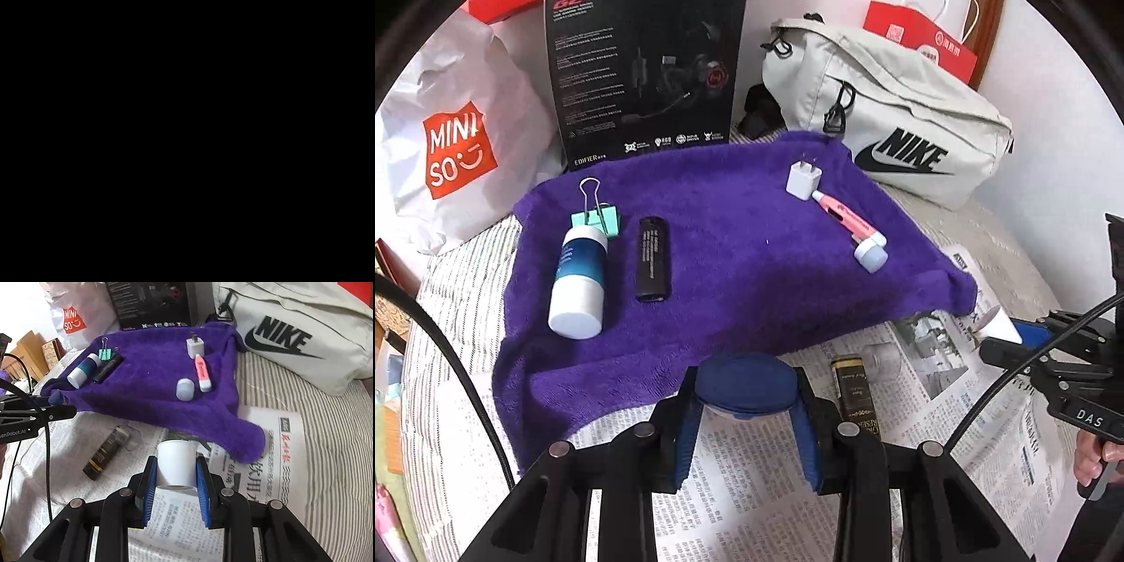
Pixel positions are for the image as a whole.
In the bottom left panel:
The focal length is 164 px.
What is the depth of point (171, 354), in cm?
29.5
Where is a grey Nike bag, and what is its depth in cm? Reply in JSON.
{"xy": [293, 326], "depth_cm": 16.6}
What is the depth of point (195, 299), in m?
0.355
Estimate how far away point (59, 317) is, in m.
0.324
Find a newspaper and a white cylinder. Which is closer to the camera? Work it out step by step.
Newspaper: at (274, 465), depth ~ 14.9 cm
White cylinder: at (177, 462), depth ~ 10.1 cm
Compare the depths: 10.1 < 14.9
Answer: white cylinder
